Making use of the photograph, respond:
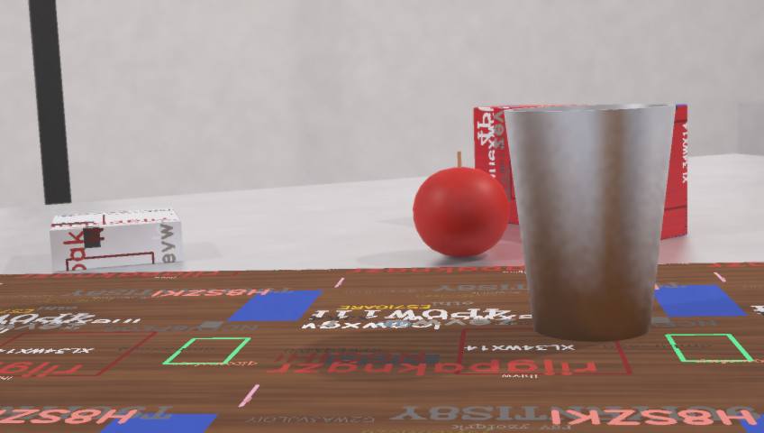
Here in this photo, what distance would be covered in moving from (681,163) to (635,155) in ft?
0.957

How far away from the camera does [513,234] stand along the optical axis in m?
0.726

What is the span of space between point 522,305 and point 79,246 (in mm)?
300

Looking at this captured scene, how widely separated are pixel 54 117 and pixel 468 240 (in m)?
1.210

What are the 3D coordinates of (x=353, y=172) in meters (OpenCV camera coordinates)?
(-0.083, -0.127, 2.984)

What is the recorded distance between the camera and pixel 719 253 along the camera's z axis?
24.58 inches

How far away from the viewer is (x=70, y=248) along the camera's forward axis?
0.647 m

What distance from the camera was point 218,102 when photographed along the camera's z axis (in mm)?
2843

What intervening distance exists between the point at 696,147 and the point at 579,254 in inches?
120.43

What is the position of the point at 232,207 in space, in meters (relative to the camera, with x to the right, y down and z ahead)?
(-0.140, -0.009, 0.960)

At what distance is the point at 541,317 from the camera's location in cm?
44.1

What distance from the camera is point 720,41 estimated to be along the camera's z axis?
3303 millimetres

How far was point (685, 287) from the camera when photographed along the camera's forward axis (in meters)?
0.528

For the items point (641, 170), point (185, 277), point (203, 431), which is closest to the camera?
point (203, 431)

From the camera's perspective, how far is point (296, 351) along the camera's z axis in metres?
0.432

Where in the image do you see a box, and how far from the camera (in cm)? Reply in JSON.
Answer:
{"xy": [115, 239], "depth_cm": 65.4}

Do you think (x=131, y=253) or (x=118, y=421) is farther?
(x=131, y=253)

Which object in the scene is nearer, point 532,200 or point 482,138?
point 532,200
